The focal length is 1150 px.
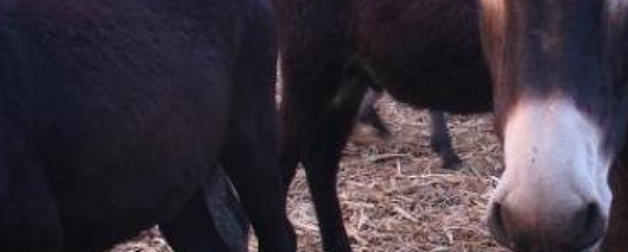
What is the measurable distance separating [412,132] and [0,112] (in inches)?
187

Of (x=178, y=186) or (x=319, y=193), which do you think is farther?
(x=319, y=193)

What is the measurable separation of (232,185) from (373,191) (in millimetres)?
2030

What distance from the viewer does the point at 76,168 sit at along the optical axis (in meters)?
2.99

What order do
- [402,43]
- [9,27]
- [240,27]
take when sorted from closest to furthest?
[9,27] → [240,27] → [402,43]

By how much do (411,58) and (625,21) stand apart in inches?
121

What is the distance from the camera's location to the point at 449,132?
720 centimetres

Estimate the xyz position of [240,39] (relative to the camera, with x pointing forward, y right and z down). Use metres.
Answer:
(3.78, -0.24, -0.28)

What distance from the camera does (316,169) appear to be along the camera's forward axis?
16.8 feet

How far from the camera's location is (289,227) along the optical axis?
402 cm

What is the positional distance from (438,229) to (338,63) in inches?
38.8

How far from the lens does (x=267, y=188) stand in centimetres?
386

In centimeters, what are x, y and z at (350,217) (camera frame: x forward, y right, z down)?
(571, 18, 45)

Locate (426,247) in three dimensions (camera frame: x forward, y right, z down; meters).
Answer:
(5.17, 0.51, 0.55)

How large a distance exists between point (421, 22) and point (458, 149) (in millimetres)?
2152

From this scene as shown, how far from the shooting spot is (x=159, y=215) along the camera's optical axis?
10.9 feet

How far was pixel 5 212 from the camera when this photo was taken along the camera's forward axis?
8.80ft

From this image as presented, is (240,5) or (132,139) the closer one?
(132,139)

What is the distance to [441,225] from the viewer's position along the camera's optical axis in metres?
5.43

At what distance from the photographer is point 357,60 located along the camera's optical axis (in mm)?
4998

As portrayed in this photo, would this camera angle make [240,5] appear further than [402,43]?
No

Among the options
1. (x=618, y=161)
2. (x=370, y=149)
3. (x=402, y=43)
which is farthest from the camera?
(x=370, y=149)

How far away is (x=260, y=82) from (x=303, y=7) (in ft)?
3.87
